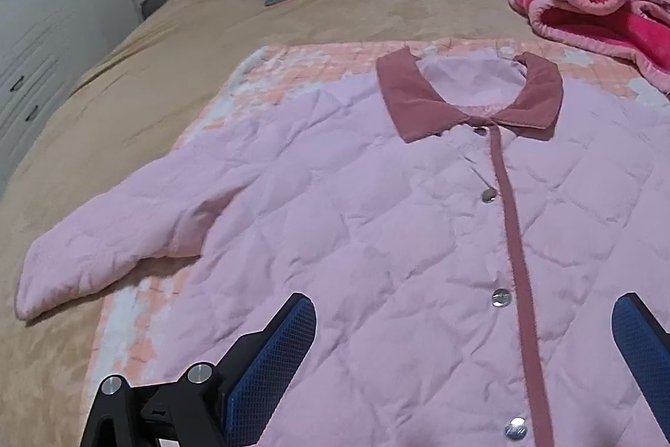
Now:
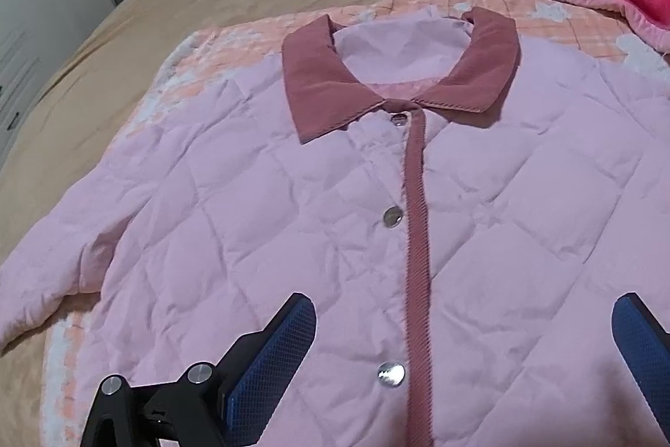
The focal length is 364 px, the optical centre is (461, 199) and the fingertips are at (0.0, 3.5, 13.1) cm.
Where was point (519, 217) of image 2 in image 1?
[576, 198]
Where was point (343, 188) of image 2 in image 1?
[448, 174]
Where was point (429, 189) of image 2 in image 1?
[512, 179]
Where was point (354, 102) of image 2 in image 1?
[444, 116]
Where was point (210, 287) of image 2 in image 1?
[335, 244]
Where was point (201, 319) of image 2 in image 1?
[327, 269]
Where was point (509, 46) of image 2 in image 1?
[556, 84]
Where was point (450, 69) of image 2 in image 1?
[514, 98]
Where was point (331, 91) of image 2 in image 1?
[425, 106]
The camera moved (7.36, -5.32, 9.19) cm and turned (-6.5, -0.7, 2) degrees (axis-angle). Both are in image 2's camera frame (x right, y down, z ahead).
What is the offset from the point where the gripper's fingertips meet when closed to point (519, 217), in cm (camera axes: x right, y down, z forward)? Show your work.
Match in image 1: (576, 198)
Lens distortion: small
Corrected for the turn = (576, 198) rotated by (6.5, 0.7, -2) degrees = (581, 152)
Disparity in y = 152 - 217 = -65 px
Pixels from centre = 152 - 199 = -47 px
Depth = (focal length * move down - pixels from centre * move ahead) / disparity = (364 * (-5.32) - (-47) * 9.19) / (-65) = (-1936.48 - (-431.93)) / (-65) = -1504.55 / (-65) = 23.1 cm
Right of the camera = (x - centre x) * depth / focal length = (519 - 461) * 23.1 / 364 = 3.7 cm
Down from the camera = (y - centre y) * depth / focal length = (217 - 199) * 23.1 / 364 = 1.1 cm
Offset = (right, down, depth) - fingertips = (3.7, 1.1, 23.1) - (0.0, 3.5, 13.1) = (3.7, -2.4, 10.0) cm
Is that point where the fingertips would close? no
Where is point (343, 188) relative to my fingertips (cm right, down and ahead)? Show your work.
Match in image 1: (448, 174)
Lens distortion: small
Corrected for the turn = (448, 174) rotated by (6.5, 0.7, -2) degrees = (451, 132)
Disparity in x = 451 - 343 = 108 px
Pixels from centre = 451 - 461 = -10 px
Depth = (focal length * move right - pixels from centre * move ahead) / disparity = (364 * 7.36 - (-10) * 9.19) / 108 = (2679.04 - (-91.9)) / 108 = 2770.94 / 108 = 25.7 cm
Right of the camera ~ -8.6 cm
Down from the camera ~ -0.8 cm
Offset = (right, down, depth) - fingertips = (-8.6, -0.8, 25.7) - (0.0, 3.5, 13.1) = (-8.6, -4.3, 12.6) cm
Is that point where the fingertips would close? no
